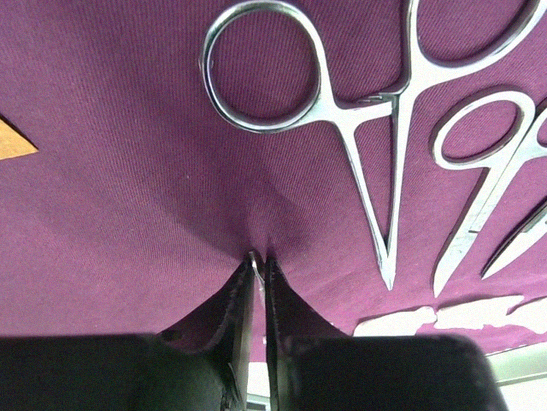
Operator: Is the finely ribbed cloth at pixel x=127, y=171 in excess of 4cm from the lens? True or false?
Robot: true
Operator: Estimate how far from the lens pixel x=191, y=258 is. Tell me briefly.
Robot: The depth is 13.6cm.
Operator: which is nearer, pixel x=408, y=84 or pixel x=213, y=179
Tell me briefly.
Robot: The nearer one is pixel x=408, y=84.
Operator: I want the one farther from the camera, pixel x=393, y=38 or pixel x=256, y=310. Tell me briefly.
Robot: That would be pixel x=256, y=310.
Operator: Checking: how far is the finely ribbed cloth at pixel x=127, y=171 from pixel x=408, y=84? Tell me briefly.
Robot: About 7.6cm apart.
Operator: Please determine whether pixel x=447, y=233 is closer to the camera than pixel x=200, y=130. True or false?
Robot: false
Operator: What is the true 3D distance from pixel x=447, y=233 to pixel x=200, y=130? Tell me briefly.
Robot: Estimated: 10.9cm.
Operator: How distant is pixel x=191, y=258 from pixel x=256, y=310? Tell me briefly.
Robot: Somewhere around 5.4cm.
